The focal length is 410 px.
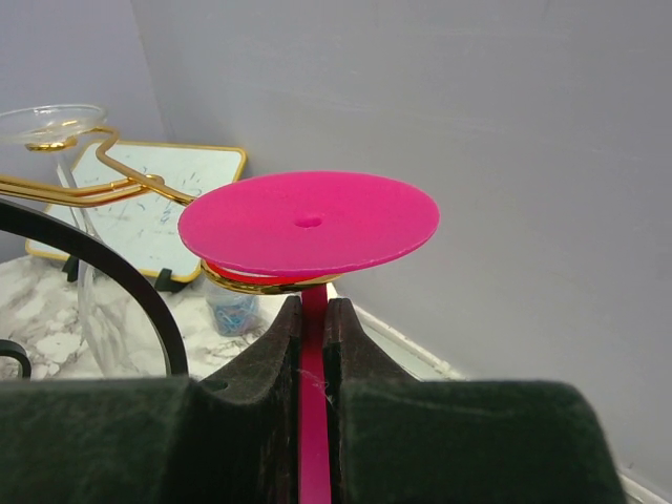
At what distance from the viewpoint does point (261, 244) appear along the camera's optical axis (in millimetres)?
110

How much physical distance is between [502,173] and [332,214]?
23.4 centimetres

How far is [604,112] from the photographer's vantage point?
0.25 m

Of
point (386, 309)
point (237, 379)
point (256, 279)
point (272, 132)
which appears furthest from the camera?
point (272, 132)

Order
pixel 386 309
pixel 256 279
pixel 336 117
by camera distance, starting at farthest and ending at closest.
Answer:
pixel 386 309 → pixel 336 117 → pixel 256 279

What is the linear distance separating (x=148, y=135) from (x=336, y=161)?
458 millimetres

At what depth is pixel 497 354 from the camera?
382mm

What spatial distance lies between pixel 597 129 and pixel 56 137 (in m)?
0.33

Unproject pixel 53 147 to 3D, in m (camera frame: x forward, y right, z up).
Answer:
(0.232, -0.162, 0.061)

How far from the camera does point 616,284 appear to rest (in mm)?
281

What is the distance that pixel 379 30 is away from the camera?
348 mm

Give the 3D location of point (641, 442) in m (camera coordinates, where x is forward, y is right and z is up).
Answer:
(0.309, 0.229, -0.143)

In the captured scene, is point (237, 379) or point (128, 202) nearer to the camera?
point (237, 379)

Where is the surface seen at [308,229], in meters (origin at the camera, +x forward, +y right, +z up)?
(0.118, -0.008, 0.007)

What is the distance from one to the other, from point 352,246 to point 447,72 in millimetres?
264

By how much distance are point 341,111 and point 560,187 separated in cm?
22.2

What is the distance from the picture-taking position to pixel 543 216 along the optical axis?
0.30 metres

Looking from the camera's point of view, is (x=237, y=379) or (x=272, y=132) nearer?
(x=237, y=379)

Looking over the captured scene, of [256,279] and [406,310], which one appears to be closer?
[256,279]

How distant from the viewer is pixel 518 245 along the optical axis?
32.7 centimetres

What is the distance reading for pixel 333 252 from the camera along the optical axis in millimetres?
105

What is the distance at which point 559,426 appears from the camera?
0.03 meters

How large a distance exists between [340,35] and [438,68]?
0.11 meters
